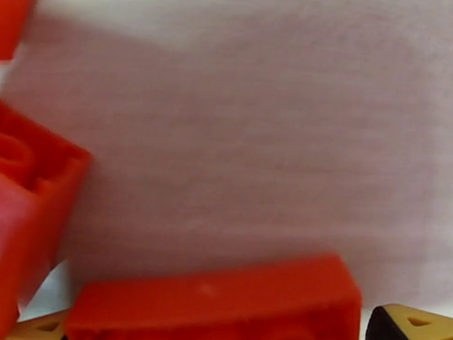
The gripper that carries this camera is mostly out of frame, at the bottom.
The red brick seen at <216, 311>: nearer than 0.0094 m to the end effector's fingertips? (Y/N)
N
